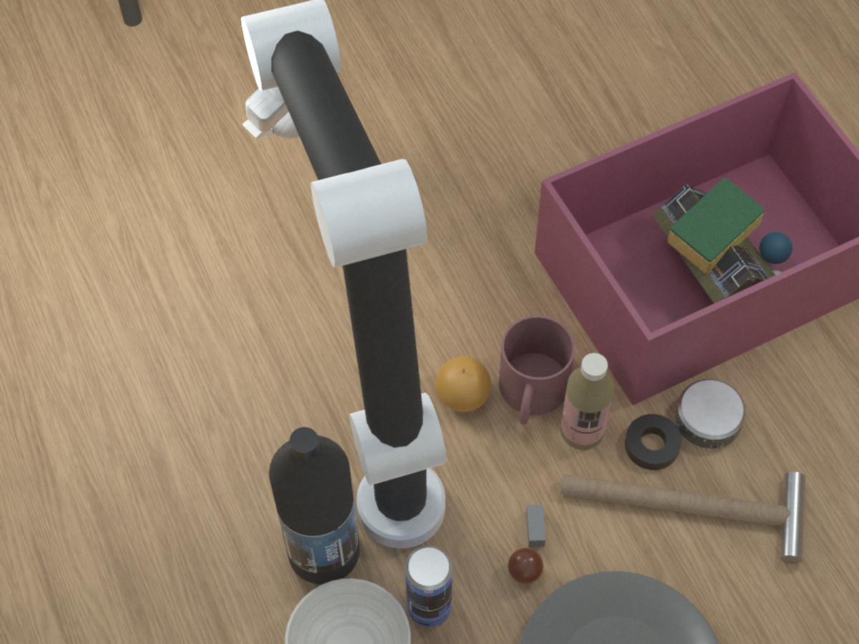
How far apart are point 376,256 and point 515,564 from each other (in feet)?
1.761

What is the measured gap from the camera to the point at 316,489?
1.607 metres

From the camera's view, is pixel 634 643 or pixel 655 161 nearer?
pixel 634 643

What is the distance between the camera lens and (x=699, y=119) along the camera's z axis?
6.416 feet

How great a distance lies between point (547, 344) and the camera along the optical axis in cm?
194.5

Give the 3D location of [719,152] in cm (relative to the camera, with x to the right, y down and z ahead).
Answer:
(39.3, -23.0, 205.6)

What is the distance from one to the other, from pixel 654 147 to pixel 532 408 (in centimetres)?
37.4

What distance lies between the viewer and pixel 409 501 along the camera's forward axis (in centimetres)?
177.8

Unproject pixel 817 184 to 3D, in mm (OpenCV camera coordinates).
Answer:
(523, -185, 2040)

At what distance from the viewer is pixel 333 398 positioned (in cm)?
194.6

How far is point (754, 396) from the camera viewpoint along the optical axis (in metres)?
1.944

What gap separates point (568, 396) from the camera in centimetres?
182.2

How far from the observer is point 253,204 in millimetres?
2097

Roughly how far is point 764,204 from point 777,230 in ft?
0.146

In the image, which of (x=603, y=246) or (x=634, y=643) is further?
(x=603, y=246)

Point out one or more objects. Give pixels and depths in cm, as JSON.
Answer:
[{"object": "bottle", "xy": [316, 506], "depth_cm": 161.9}, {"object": "mug", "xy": [535, 358], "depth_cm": 196.9}]

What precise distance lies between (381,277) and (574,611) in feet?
1.848

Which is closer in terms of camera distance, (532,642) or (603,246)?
(532,642)
